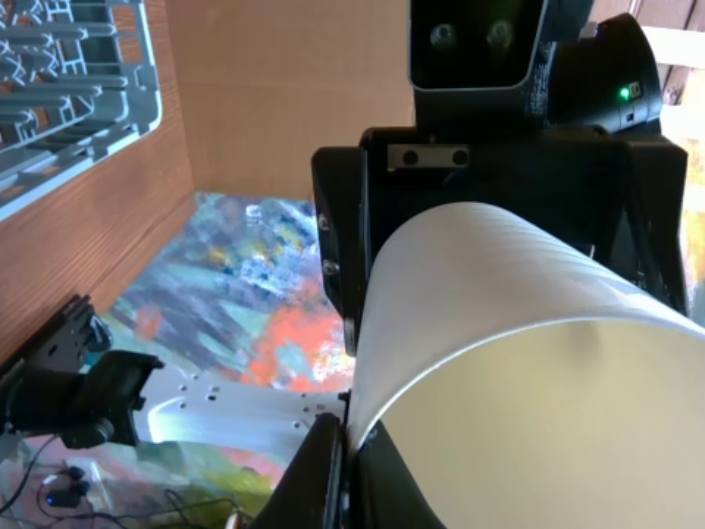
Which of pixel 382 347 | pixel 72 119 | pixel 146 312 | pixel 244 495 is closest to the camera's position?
pixel 382 347

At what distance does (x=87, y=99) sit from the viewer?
0.576 metres

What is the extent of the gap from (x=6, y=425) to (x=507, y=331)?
1.811ft

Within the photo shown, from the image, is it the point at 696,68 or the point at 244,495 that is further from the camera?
the point at 244,495

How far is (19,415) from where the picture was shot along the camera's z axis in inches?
17.88

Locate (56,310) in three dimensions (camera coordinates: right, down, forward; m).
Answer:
(-0.356, 0.056, 0.566)

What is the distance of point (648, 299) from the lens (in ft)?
0.263

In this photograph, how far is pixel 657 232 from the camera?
144mm

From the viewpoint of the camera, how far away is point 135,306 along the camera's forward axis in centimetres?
112.1

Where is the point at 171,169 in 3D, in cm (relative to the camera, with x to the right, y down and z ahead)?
(-32.1, -16.7, 83.9)

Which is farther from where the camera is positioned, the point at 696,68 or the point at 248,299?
the point at 248,299

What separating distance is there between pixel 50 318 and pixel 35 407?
0.457ft

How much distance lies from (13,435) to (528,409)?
52.9cm

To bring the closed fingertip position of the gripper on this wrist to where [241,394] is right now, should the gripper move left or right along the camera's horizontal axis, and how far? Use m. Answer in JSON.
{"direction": "left", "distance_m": 0.104}

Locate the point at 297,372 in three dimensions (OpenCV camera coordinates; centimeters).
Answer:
(-13.2, 25.8, 114.1)

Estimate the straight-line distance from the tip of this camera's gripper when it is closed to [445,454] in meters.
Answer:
0.045

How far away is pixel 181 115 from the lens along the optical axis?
0.868 metres

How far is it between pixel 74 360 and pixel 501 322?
2.035 ft

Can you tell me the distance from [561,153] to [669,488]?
114 millimetres

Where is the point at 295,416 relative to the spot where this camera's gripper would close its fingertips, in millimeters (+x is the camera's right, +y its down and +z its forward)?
(-50, 106, 344)

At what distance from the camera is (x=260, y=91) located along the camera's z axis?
0.840 m

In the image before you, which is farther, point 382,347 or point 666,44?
point 666,44

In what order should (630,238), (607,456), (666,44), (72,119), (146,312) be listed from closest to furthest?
(607,456)
(630,238)
(72,119)
(666,44)
(146,312)

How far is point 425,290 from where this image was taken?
9.8 centimetres

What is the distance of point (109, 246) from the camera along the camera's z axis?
0.668 meters

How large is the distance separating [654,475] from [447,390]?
52mm

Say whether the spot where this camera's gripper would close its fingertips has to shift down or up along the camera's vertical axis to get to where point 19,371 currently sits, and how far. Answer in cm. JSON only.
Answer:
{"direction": "down", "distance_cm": 7.6}
